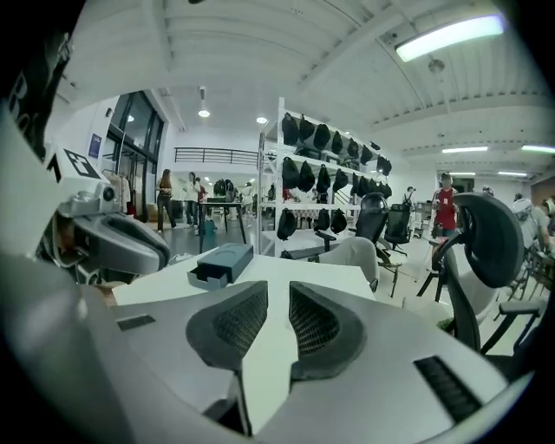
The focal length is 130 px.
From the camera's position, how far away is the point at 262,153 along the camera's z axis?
1475 mm

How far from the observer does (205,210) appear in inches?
71.25

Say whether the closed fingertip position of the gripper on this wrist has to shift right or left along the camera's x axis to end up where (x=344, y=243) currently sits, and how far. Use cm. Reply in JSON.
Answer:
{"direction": "right", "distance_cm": 55.6}

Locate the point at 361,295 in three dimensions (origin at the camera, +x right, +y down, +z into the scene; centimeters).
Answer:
(27.3, 25.3, 35.3)

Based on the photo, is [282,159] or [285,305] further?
[282,159]

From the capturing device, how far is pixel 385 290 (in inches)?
51.35

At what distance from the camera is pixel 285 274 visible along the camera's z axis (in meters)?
0.507

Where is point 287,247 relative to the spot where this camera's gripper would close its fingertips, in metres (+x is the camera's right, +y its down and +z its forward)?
(0.091, 0.205, 1.029)

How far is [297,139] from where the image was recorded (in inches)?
41.47

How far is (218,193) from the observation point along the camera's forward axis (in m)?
2.115

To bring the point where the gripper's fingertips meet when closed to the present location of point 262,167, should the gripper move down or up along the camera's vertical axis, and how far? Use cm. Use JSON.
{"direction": "up", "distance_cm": 66.7}

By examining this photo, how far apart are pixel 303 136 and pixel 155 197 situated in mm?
6182

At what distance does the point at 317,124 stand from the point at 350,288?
136.4 centimetres

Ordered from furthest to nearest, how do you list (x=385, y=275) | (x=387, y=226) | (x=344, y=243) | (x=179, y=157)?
(x=179, y=157)
(x=387, y=226)
(x=385, y=275)
(x=344, y=243)

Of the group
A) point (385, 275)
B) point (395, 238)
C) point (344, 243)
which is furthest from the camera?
point (395, 238)

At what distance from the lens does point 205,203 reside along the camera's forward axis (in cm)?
177.3

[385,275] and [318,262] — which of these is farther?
[385,275]

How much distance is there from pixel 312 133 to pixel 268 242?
4.022 feet

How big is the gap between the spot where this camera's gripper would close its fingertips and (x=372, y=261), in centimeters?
97.2

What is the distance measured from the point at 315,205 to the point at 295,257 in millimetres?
515

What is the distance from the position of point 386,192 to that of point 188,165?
7591 mm

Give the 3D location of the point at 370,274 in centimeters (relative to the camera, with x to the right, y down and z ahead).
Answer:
(60.8, 36.9, 71.9)

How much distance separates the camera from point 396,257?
4.073ft

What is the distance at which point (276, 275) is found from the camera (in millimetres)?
497

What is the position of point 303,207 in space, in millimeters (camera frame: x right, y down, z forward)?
(233, -95, 1162)

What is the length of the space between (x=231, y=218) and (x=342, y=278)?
15.055ft

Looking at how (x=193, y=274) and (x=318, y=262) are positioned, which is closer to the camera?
(x=193, y=274)
